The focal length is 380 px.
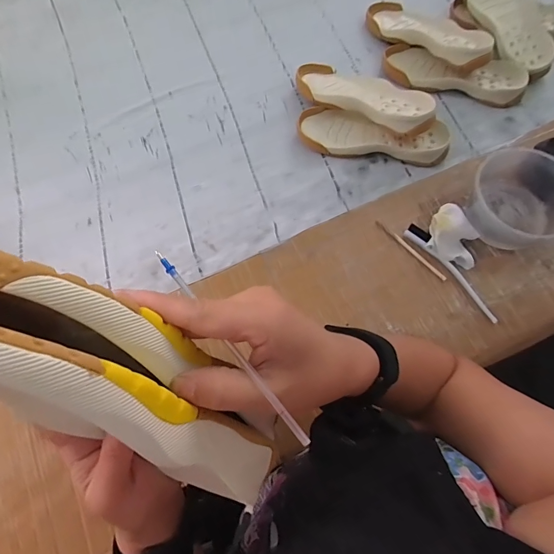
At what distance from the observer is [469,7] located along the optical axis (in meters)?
0.736

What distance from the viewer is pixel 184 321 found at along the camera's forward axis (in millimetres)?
183

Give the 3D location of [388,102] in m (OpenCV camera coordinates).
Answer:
(0.186, -0.290, 0.630)

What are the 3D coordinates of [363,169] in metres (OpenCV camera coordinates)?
(0.145, -0.179, 0.632)

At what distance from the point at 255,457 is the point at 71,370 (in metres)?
0.130

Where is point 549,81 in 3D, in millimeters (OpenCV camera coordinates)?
(558, -400, 776)

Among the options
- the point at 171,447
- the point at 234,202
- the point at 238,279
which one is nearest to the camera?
the point at 171,447

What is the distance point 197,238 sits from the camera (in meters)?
0.586

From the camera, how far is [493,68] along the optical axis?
685mm

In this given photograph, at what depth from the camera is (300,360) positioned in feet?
0.659

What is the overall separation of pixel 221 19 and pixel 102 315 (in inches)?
31.84

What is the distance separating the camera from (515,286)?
1.698 ft

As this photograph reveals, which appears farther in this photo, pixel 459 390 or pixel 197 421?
pixel 459 390

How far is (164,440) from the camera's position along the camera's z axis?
0.550 feet

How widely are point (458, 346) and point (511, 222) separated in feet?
0.694

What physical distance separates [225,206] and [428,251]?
314mm

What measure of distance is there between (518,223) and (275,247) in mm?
354

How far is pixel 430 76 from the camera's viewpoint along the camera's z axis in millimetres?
702

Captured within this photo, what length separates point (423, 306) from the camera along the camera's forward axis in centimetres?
51.5

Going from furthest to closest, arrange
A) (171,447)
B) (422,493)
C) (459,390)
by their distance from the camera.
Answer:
(459,390) > (422,493) > (171,447)

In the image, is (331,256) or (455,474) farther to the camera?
(331,256)

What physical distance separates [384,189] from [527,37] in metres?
0.429

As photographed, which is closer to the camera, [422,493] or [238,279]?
[422,493]
